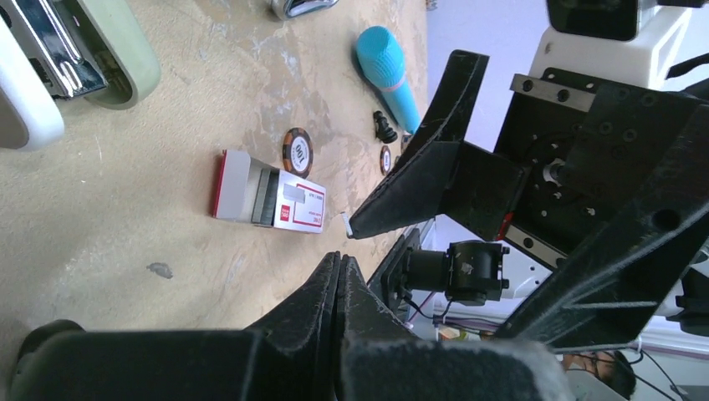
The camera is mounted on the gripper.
Q: Pick the nearer of the point at column 553, row 47 and the point at column 599, row 109. Tell me briefly.
A: That would be the point at column 599, row 109.
Q: Distance, the point at column 553, row 47 to the point at column 601, row 121? Tell me briefly.
A: Best guess: 2.0 inches.
Q: Estimate the distance between the camera and the point at column 255, row 151. Tell me briefly.
A: I'd estimate 8.8 inches.
Q: how far the point at column 60, row 286 from the point at column 255, row 151
Tell me briefly.
A: Around 4.9 inches, point to point.
Q: How much is the distance from the point at column 527, row 154 to the point at column 108, row 38? Tell me briefly.
A: The distance is about 7.8 inches.
Q: Estimate how far from the lens the point at column 527, row 154 is. Tell me briefly.
A: Approximately 8.0 inches.
Q: What's the range from the camera to the point at column 60, row 286? Tell me briefly.
A: Close to 4.9 inches.
